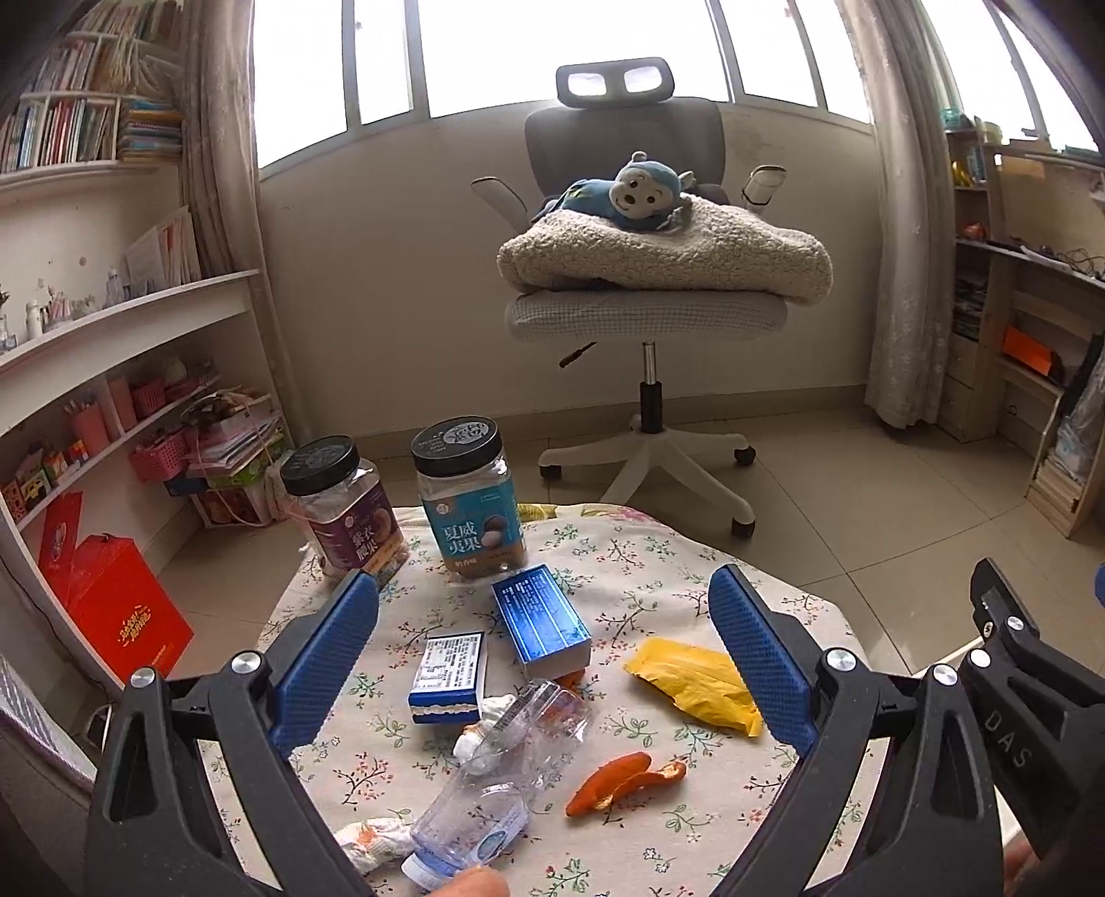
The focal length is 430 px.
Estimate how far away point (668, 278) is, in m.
0.57
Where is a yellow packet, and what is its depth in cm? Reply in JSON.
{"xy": [695, 684], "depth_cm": 28.9}
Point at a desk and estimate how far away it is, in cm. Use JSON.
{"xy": [664, 566], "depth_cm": 45.0}
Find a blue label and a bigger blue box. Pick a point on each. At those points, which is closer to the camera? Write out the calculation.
Blue label: pixel (474, 511), depth ≈ 41.7 cm
Bigger blue box: pixel (543, 618), depth ≈ 33.7 cm
Compare the depths: 33.7 < 41.7
Answer: bigger blue box
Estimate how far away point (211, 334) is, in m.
1.05
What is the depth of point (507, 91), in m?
0.90
